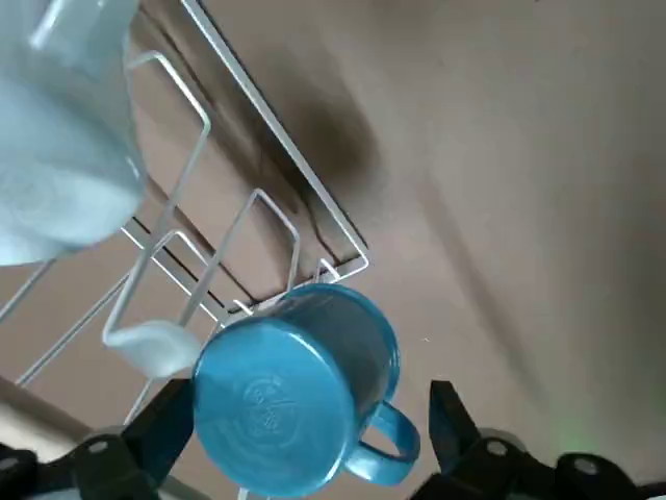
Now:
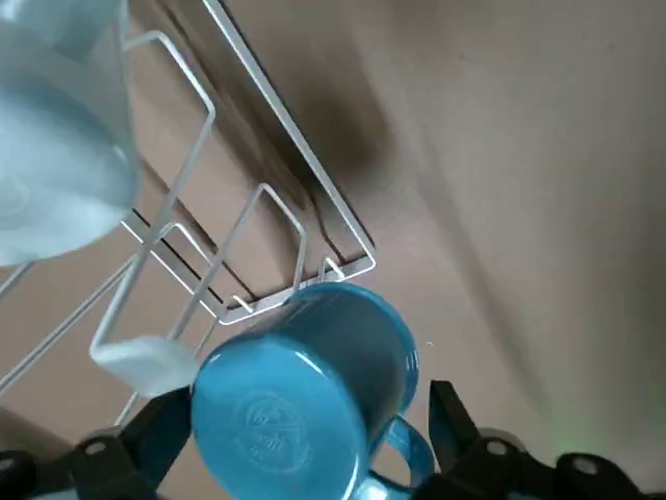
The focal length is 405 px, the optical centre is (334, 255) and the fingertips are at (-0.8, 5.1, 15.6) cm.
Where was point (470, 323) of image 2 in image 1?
[466, 322]
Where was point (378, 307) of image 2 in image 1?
[365, 308]
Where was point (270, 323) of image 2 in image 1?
[266, 313]
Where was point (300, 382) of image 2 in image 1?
[295, 362]
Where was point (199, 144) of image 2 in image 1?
[195, 154]
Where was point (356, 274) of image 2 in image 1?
[350, 274]
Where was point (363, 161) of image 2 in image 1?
[352, 166]
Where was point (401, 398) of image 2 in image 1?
[387, 385]
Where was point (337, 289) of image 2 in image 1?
[330, 289]
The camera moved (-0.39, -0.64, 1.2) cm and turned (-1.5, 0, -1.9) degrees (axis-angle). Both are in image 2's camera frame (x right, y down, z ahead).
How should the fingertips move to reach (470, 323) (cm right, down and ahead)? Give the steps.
Same point in image 1: (466, 322)
Lens distortion: small
Corrected for the turn = (466, 322) rotated by (1.5, 0, 1.9) degrees = (463, 315)
Parallax in y = 315 - 323 = -8 px, too small to triangulate
Depth: about 31.1 cm
Right of the camera = (x - centre x) * depth / focal length = (470 - 334) * 31.1 / 405 = 10.4 cm
Down from the camera = (y - centre y) * depth / focal length = (323 - 255) * 31.1 / 405 = 5.2 cm
From the fingertips = (right, down, depth) - fingertips = (10.4, 5.2, 31.1) - (-0.8, 5.1, 15.6) = (11.2, 0.1, 15.5) cm
If I closed now, would that point be between the fingertips? no
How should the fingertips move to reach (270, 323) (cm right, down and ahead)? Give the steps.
Same point in image 1: (266, 313)
Lens distortion: small
Corrected for the turn = (266, 313) rotated by (1.5, 0, 1.9) degrees = (265, 300)
Parallax in y = 300 - 323 = -23 px
Pixels from centre = 300 - 255 = 45 px
Depth = (focal length * move down - pixels from centre * move ahead) / parallax = (405 * (-0.64) - 45 * 1.2) / (-23) = (-259.2 - 54) / (-23) = -313.2 / (-23) = 13.6 cm
Right of the camera = (x - centre x) * depth / focal length = (270 - 334) * 13.6 / 405 = -2.1 cm
Down from the camera = (y - centre y) * depth / focal length = (323 - 255) * 13.6 / 405 = 2.3 cm
From the fingertips = (right, down, depth) - fingertips = (-2.1, 2.3, 13.6) - (-0.8, 5.1, 15.6) = (-1.3, -2.8, -2.0) cm
If I closed now, would that point be between the fingertips? no
